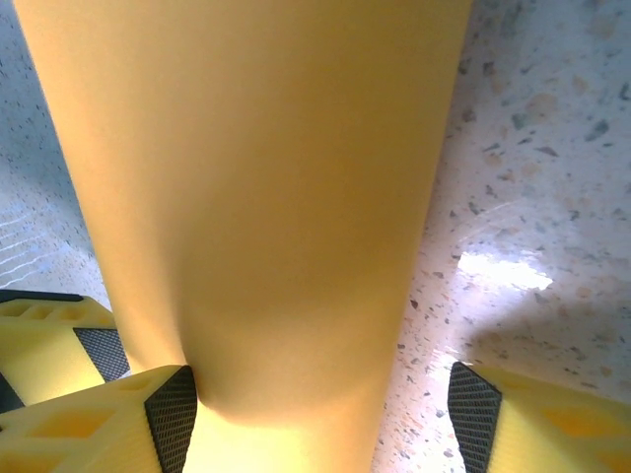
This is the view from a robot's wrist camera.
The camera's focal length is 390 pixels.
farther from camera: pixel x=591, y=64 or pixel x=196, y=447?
I'd go with pixel x=196, y=447.

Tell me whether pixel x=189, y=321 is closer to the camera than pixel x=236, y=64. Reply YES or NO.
NO

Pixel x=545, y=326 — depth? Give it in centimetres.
That's 8.0 centimeters.

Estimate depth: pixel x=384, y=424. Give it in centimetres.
Pixel x=384, y=424 sits about 12.8 centimeters away.

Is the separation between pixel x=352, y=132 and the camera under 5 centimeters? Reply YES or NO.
NO

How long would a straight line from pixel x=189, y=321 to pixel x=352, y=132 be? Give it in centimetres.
Approximately 5.3 centimeters.

